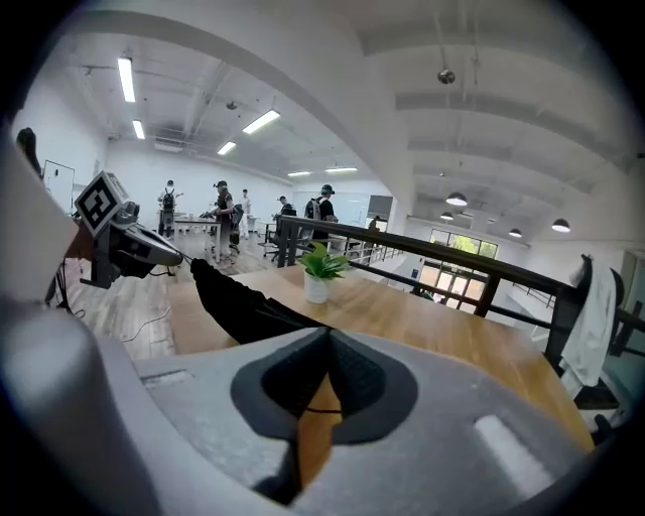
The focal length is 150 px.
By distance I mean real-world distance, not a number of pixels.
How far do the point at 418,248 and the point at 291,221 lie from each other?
3.289 ft

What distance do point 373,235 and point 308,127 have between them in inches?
158.61

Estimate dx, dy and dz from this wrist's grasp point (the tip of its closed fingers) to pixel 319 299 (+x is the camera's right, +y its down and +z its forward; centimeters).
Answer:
(-1.0, 10.1, 37.2)

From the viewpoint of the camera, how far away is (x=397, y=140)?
9.162ft

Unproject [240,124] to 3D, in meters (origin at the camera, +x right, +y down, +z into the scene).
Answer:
(-2.345, -3.542, 3.142)

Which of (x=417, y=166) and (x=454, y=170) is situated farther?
(x=417, y=166)

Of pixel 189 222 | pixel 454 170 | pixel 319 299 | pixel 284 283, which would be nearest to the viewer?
pixel 319 299

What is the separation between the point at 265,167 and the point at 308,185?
1854 millimetres

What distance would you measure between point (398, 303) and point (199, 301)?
691 millimetres

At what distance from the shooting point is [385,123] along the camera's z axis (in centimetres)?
218.2

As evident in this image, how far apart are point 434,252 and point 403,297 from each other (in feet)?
0.963

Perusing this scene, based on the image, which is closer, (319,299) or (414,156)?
(319,299)

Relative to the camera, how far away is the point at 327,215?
252.8 cm

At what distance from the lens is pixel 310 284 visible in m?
0.464

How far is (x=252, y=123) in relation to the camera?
2438 mm

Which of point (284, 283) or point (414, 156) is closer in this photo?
point (284, 283)

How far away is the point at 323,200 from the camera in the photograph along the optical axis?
8.418ft

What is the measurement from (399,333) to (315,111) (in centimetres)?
196.3

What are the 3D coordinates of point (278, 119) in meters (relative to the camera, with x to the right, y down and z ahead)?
(-1.175, -3.366, 3.036)

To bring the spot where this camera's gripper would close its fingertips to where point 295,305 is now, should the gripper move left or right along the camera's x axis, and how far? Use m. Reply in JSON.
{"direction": "left", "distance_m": 0.082}

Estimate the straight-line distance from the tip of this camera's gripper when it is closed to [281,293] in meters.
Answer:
0.430

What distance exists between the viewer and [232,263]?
2.644 meters

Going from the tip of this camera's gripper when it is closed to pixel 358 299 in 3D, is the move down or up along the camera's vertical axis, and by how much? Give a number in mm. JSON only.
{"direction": "down", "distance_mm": 125}

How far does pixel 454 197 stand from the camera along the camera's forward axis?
2941 mm

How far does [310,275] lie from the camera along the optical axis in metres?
0.454

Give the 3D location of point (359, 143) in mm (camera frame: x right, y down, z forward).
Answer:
(477, -1521, 1837)

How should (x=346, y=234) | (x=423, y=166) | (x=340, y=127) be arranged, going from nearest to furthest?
(x=346, y=234), (x=340, y=127), (x=423, y=166)
